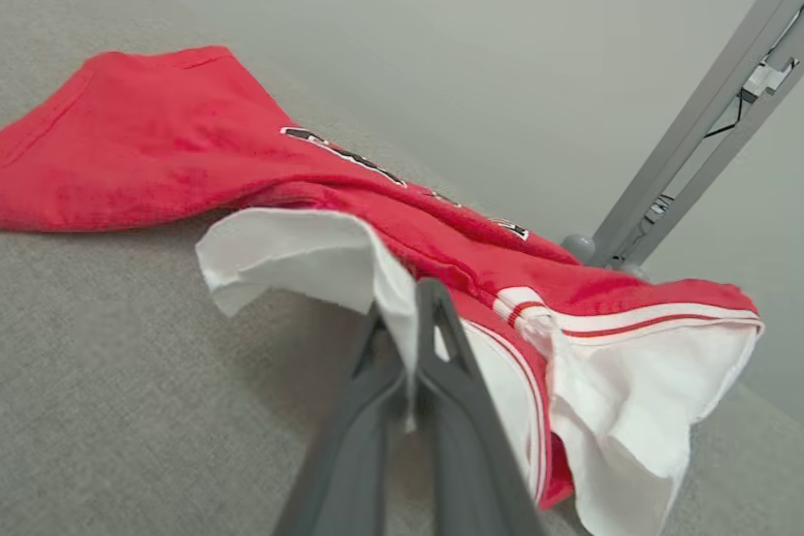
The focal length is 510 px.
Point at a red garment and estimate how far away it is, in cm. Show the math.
Pixel: (163, 139)
Edges: (21, 118), (708, 321)
Span in the image = √((708 − 21)² + (321 − 118)²) = 716 px
Physical span ≈ 35.3 cm
Distance = focal length × physical span / span in the image = 510 × 35.3 / 716 = 25.1 cm
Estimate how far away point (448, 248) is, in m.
0.215
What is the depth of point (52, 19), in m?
0.380
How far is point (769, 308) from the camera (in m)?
0.539
